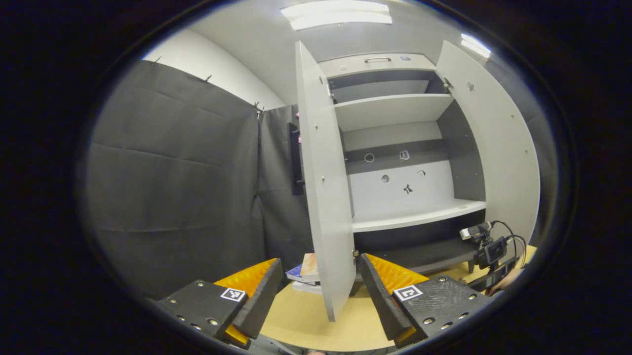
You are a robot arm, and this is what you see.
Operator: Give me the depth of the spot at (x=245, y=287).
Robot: Roughly 8.3 cm.
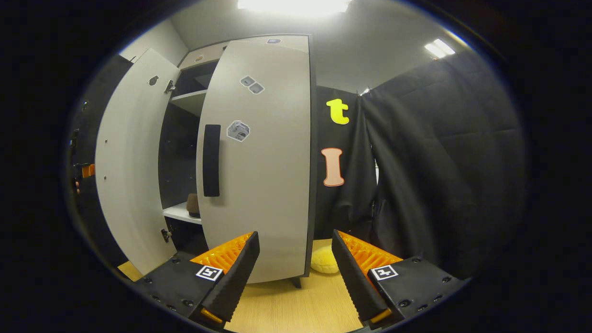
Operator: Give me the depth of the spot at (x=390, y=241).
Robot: Roughly 76.3 cm.
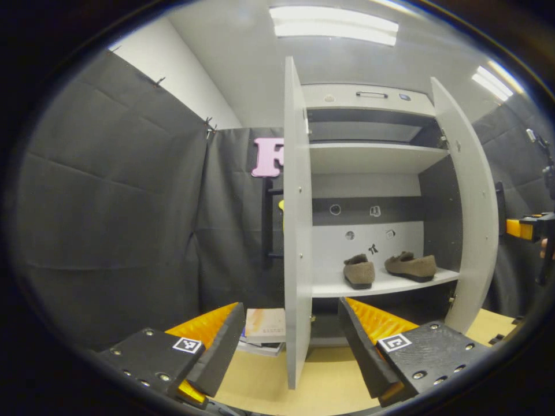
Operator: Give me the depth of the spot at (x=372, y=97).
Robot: Roughly 48.2 cm.
